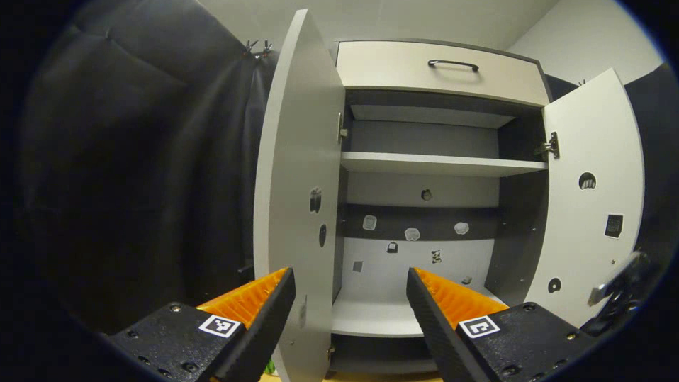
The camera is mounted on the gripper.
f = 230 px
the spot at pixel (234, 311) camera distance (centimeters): 9.0
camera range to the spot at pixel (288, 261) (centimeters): 24.2
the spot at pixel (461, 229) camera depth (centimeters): 69.8
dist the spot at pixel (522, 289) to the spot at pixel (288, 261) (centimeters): 60.7
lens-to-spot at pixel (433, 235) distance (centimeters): 72.4
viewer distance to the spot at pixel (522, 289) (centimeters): 40.6
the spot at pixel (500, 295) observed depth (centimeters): 52.0
